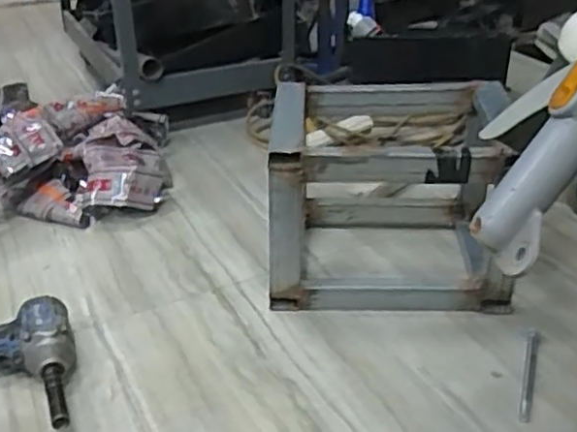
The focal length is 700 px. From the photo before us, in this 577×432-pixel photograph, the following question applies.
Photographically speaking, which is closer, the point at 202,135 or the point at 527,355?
the point at 527,355

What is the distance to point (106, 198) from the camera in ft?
3.661

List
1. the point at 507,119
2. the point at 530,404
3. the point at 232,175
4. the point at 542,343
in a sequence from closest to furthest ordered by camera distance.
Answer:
the point at 507,119, the point at 530,404, the point at 542,343, the point at 232,175

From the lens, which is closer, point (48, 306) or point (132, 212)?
point (48, 306)

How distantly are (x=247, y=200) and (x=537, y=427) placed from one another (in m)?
0.627

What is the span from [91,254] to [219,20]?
595 mm

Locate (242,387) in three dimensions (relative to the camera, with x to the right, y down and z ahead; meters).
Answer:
(-0.052, 0.198, 0.809)

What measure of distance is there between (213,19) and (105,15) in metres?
0.227

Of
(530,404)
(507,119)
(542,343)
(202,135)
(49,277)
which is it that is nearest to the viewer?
(507,119)

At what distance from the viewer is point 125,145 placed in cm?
122.6

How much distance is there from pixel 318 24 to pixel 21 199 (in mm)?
937

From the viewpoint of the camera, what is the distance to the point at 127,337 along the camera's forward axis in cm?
87.6

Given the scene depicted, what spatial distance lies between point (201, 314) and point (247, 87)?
679mm

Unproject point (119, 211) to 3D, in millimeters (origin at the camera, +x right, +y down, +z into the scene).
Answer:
(-275, -7, 1142)

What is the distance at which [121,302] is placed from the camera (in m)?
0.955

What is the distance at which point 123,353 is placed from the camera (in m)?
0.847

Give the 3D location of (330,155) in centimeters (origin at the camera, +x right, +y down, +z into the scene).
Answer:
(4.8, -7.1, 81.9)

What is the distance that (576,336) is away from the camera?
0.897 m

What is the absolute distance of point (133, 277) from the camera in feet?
3.300

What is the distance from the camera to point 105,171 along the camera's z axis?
1.120m

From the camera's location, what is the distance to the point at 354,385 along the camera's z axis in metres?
0.809

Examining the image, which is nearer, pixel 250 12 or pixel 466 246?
pixel 466 246

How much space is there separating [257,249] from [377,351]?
28.6cm
